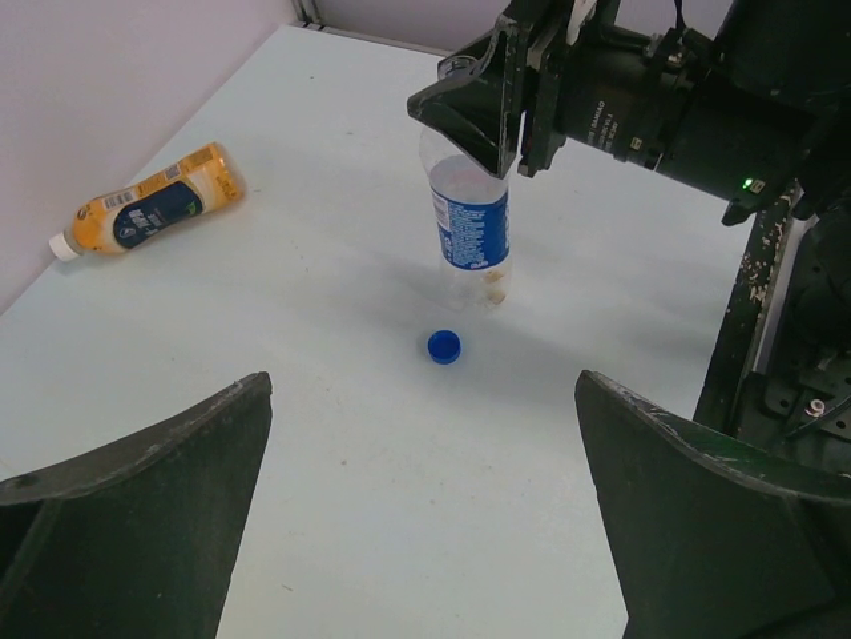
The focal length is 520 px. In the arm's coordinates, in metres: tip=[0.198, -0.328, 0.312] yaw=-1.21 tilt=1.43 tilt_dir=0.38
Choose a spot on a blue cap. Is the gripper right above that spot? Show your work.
Blue cap: at (444, 345)
Going straight down, the gripper lands at: (483, 544)
Error right in the picture ~ -0.025 m
Error up in the picture ~ 0.170 m
Picture right, in the arm's axes = (cos(yaw), sin(yaw)) = (cos(-1.21), sin(-1.21)) = (0.353, -0.936)
Picture up, in the arm's axes = (-sin(yaw), cos(yaw)) = (0.936, 0.353)
Move = error right * picture right + error up * picture up = -0.025 * (0.353, -0.936) + 0.170 * (0.936, 0.353) = (0.150, 0.083) m
Target = tip + move = (0.198, -0.328) + (0.150, 0.083) = (0.348, -0.245) m
Distance to move = sqrt(0.150**2 + 0.083**2) = 0.171 m
Lined up (within 0.02 m)? 0.171 >= 0.02, so no
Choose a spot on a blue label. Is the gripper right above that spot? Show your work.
Blue label: at (474, 229)
Going straight down, the gripper lands at: (483, 544)
Error right in the picture ~ 0.012 m
Error up in the picture ~ 0.206 m
Picture right, in the arm's axes = (cos(yaw), sin(yaw)) = (cos(-1.21), sin(-1.21)) = (0.353, -0.936)
Picture up, in the arm's axes = (-sin(yaw), cos(yaw)) = (0.936, 0.353)
Move = error right * picture right + error up * picture up = 0.012 * (0.353, -0.936) + 0.206 * (0.936, 0.353) = (0.197, 0.061) m
Target = tip + move = (0.198, -0.328) + (0.197, 0.061) = (0.395, -0.267) m
Distance to move = sqrt(0.197**2 + 0.061**2) = 0.206 m
Lined up (within 0.02 m)? 0.206 >= 0.02, so no
